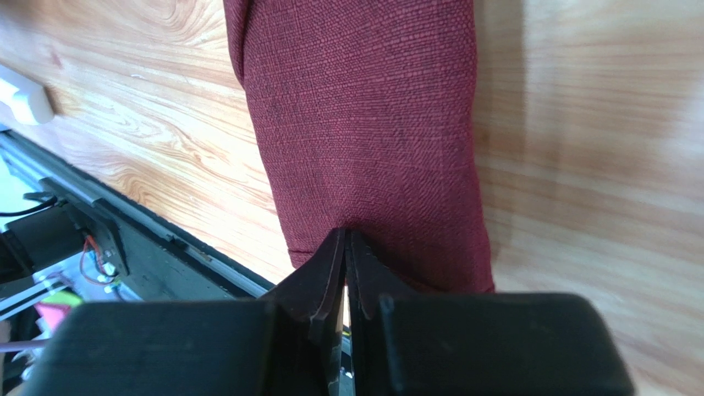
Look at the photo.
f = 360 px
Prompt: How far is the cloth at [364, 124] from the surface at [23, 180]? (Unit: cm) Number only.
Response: 71

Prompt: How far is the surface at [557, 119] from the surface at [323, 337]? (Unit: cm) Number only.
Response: 8

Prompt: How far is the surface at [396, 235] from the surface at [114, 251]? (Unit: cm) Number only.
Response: 39

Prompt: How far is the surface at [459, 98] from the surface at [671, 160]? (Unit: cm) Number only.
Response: 5

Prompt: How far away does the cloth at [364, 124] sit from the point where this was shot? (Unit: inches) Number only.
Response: 4

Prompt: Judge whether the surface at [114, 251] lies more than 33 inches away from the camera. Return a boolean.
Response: false

